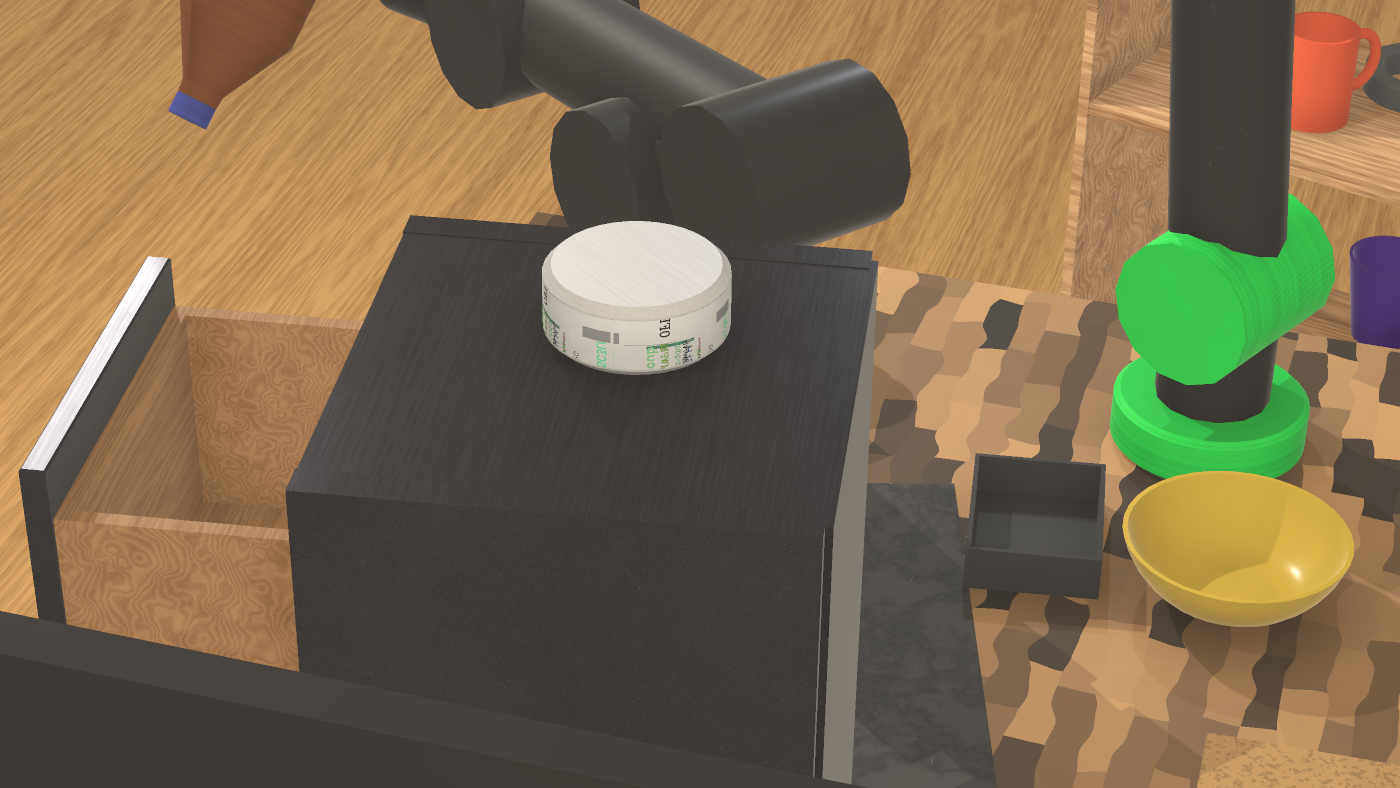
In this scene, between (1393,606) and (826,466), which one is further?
(1393,606)

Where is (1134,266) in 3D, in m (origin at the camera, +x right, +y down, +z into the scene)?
(0.265, -0.078, 1.770)

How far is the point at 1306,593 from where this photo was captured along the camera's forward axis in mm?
1643

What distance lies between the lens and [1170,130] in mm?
1745

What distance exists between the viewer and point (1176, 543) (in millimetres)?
1736

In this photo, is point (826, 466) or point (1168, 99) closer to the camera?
point (826, 466)

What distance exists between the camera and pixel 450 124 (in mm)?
3803

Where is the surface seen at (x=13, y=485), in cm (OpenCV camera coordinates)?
(-73.0, 9.7, 308.6)

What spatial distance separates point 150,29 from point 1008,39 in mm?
1193

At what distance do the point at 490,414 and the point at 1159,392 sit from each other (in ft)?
2.25

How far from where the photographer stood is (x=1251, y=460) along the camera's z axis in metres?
1.79

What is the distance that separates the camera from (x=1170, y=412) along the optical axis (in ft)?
5.95

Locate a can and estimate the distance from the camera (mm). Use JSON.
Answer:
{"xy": [636, 297], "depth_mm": 1272}

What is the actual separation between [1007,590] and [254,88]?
2367mm

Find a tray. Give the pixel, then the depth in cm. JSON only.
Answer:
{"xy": [1035, 526], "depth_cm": 176.3}

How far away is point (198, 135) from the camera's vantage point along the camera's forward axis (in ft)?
12.36

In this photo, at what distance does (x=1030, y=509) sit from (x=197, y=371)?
0.58 meters

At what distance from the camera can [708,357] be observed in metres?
1.30

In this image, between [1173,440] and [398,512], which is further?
[1173,440]
